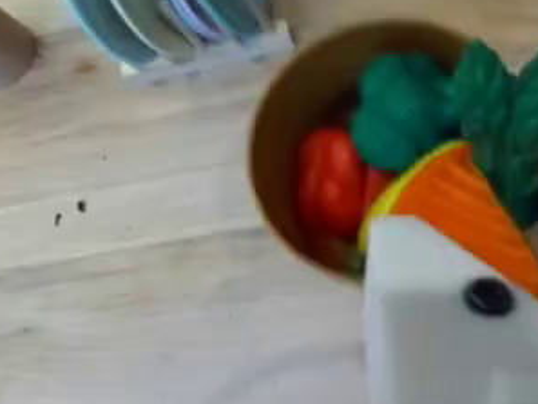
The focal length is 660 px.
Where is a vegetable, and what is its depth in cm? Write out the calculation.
Location: (330, 165)
Edge pixels: (331, 129), (331, 236)
Span in pixels = 236 - 129 = 107 px
Physical span ~ 5.9 cm
Depth = focal length * physical span / span in pixels = 660 * 5.9 / 107 = 36.4 cm
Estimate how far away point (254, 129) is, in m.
0.34
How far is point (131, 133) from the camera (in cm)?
47.1
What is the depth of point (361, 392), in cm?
37.3
